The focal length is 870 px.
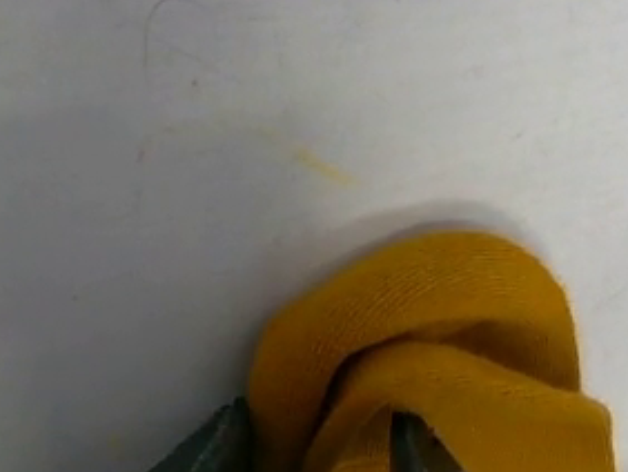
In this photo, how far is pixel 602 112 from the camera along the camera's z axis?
17.7 centimetres

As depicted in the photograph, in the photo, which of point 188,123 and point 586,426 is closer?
point 188,123

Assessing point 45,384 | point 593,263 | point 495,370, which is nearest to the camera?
point 45,384

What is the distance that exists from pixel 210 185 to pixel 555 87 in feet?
0.243

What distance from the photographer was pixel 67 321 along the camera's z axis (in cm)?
12.5

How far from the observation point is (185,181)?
12.9 centimetres

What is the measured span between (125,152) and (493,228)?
0.077 m

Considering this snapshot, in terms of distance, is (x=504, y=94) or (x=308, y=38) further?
(x=504, y=94)

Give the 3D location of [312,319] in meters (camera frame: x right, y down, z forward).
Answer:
(0.000, 0.014, 0.144)

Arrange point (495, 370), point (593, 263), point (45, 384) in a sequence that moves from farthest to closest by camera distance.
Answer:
1. point (593, 263)
2. point (495, 370)
3. point (45, 384)

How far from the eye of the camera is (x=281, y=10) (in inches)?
5.13

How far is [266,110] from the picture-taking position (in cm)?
13.4

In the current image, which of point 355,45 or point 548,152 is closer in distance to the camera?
point 355,45

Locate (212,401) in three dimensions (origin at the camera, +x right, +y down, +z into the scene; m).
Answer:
(-0.017, 0.028, 0.144)

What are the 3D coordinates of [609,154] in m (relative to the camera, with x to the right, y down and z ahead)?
(0.062, -0.017, 0.183)

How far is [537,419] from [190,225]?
8.0 cm

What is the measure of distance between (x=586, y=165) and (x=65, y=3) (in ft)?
0.362

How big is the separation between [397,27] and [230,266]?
4.7 cm

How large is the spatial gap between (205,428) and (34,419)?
0.025 m

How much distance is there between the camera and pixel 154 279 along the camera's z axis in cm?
13.1

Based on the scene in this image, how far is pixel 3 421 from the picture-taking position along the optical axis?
0.124 metres

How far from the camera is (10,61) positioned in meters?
0.111

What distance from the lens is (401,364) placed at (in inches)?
5.80
